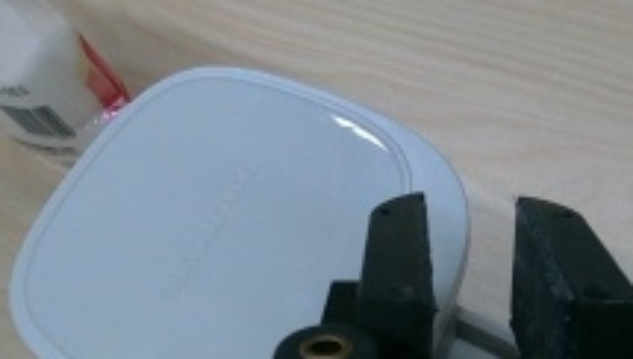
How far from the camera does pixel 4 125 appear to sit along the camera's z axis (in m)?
0.288

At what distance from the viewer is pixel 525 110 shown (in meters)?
0.261

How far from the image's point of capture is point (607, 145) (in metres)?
0.240

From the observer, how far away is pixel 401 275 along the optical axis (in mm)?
81

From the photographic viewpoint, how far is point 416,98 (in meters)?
0.282

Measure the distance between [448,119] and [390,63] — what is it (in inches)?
1.76

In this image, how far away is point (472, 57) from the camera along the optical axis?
285 mm

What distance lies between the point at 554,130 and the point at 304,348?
0.209 metres

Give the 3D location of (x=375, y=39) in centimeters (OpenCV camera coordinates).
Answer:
(2.9, -6.7, 30.9)

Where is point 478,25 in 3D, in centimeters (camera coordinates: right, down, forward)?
(7.6, -7.2, 29.3)

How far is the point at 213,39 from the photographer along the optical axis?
0.343 metres

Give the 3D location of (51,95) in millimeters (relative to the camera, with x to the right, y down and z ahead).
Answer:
(-99, -32, 263)

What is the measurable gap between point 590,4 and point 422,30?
0.078m

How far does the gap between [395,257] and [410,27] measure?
0.780ft

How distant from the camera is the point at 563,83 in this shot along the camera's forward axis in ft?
0.859

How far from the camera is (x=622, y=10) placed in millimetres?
272

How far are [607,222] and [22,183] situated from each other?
268 millimetres
